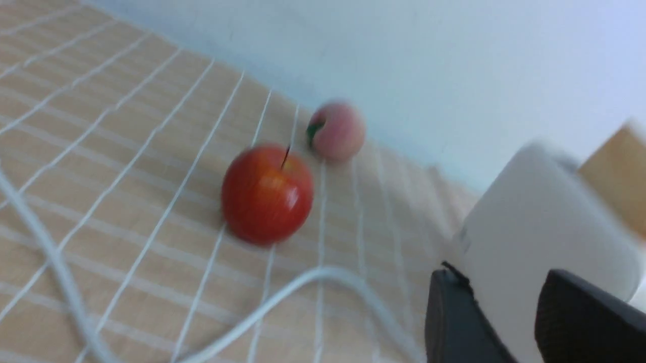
Of the spot at (594,35) and the spot at (346,314), the shallower in depth is the spot at (346,314).
Of the spot at (133,165) and the spot at (110,224), the camera is closer to the spot at (110,224).
Straight-line distance, the spot at (449,77) to the spot at (346,314): 40.6 cm.
